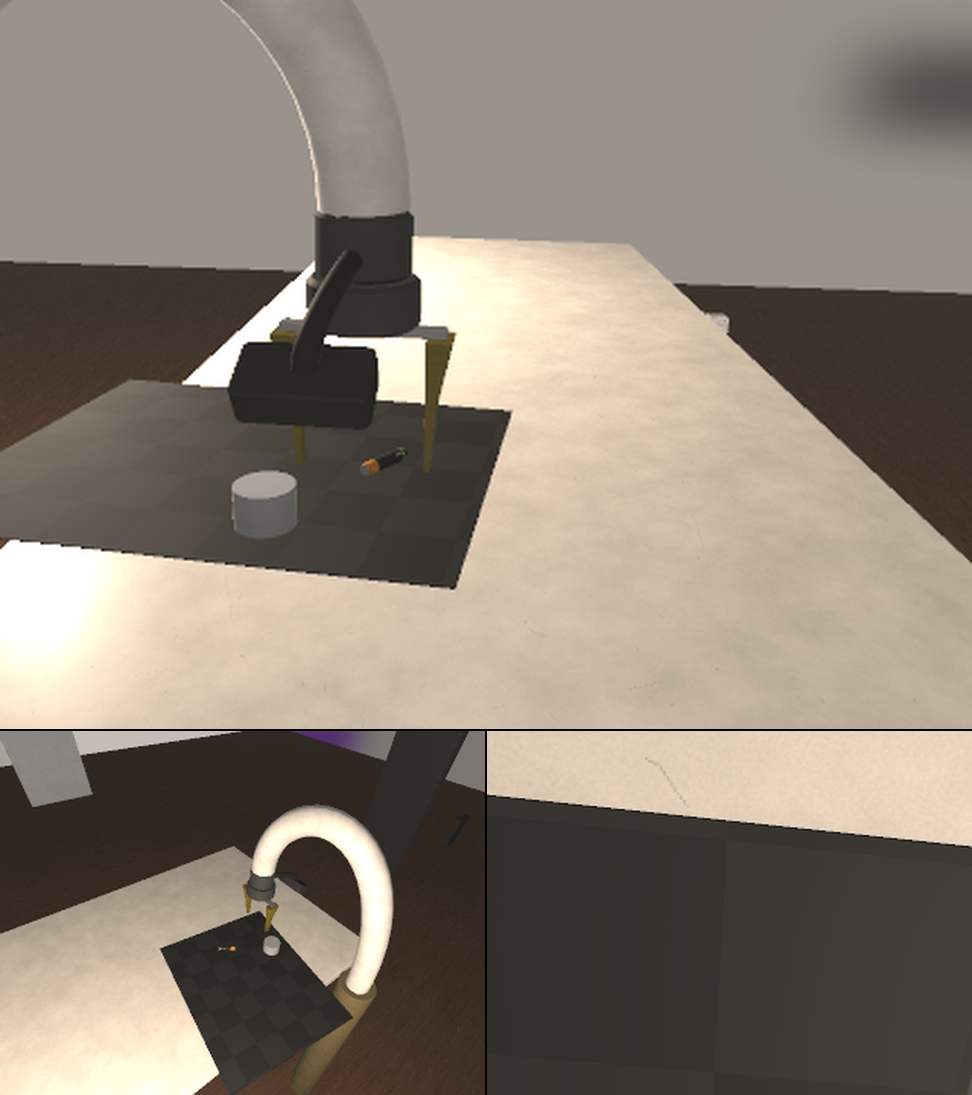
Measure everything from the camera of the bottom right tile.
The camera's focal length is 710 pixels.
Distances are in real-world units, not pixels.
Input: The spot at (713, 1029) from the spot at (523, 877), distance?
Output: 4.9 cm
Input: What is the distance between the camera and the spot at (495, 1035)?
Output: 15.9 cm
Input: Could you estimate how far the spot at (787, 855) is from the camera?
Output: 13.5 cm
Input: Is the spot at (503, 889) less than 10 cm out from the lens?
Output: no
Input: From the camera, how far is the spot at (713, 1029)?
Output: 15.3 cm
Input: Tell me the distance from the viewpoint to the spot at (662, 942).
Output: 14.5 cm
